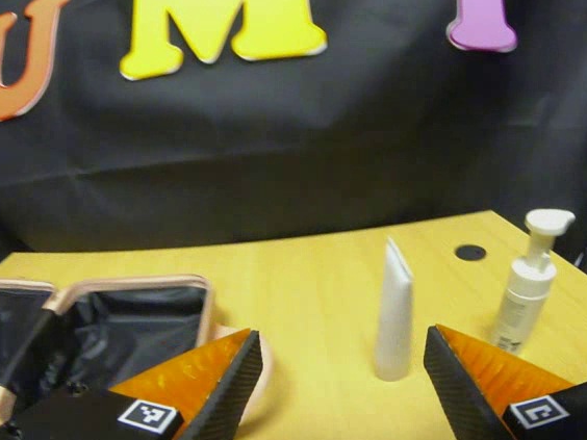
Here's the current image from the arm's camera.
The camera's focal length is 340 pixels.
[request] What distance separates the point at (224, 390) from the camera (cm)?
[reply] 9.6 cm
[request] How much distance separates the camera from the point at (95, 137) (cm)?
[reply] 47.9 cm
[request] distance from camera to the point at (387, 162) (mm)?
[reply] 526 mm
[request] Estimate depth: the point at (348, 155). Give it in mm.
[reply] 516 mm
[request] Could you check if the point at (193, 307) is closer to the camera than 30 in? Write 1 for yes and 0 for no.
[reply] 1
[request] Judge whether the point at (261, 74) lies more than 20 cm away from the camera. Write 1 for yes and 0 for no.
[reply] 1
